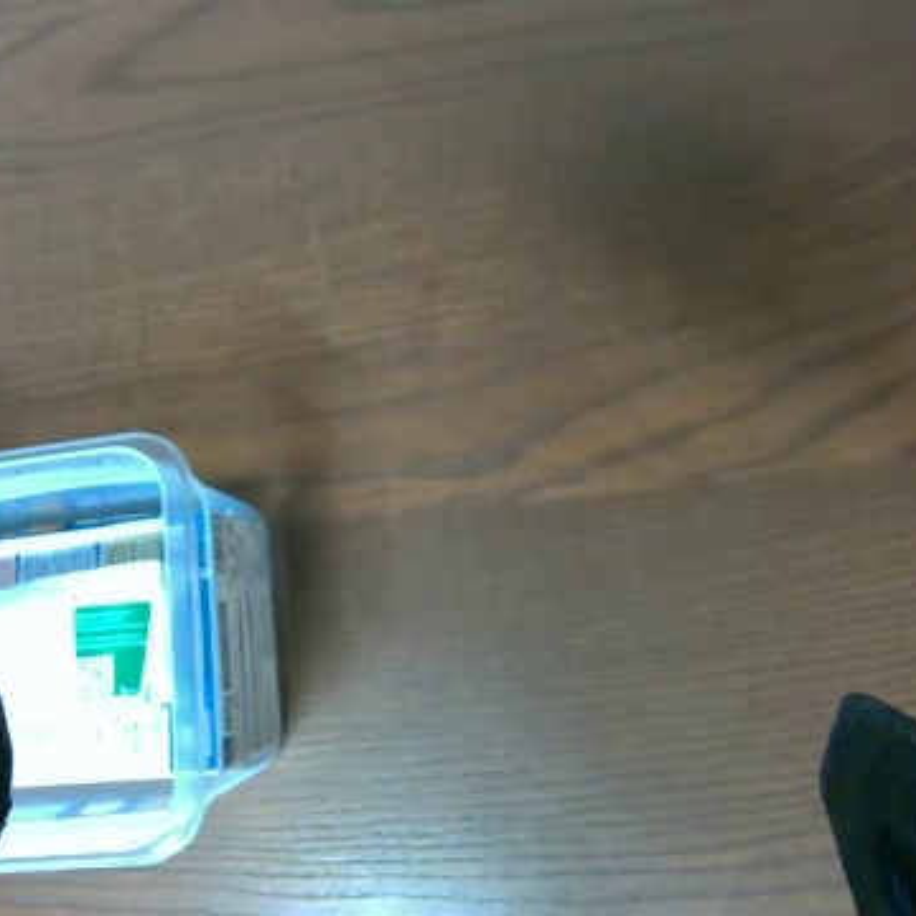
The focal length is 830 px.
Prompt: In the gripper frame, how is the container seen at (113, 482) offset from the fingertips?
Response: left: 0.109 meters, down: 0.060 meters and forward: 0.191 meters

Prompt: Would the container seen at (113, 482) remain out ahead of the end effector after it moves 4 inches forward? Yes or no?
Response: yes

